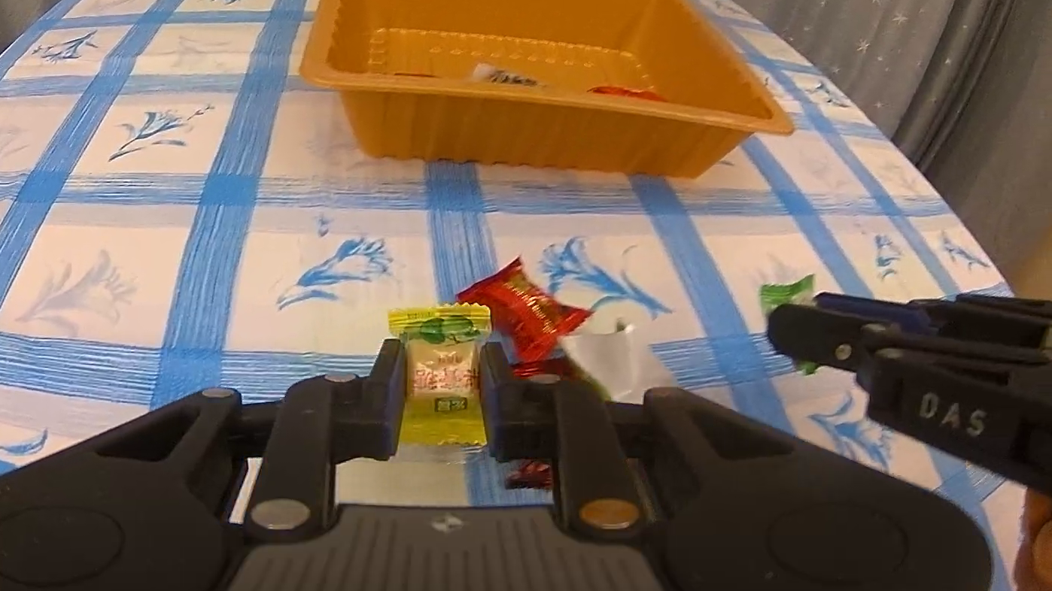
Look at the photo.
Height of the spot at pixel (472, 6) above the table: 2.7 cm
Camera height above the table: 18.6 cm
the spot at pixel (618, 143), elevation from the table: 2.7 cm
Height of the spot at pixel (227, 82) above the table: 0.0 cm
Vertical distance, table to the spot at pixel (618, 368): 2.4 cm
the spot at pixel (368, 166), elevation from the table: 0.0 cm
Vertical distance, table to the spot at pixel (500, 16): 2.2 cm
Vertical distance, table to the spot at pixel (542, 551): 12.4 cm
